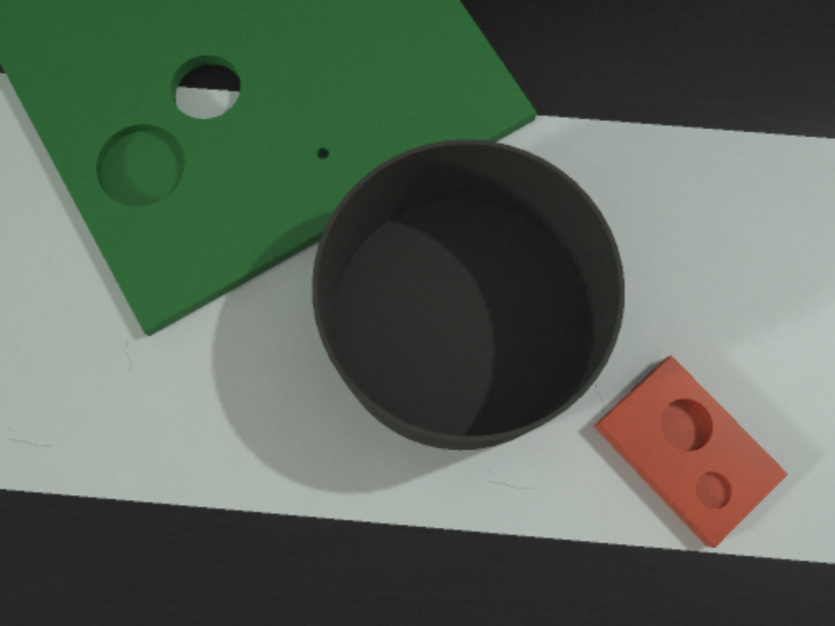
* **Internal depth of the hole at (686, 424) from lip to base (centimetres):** 0.8
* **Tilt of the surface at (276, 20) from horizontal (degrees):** 0
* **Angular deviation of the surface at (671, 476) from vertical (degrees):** 90
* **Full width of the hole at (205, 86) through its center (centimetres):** 3.4
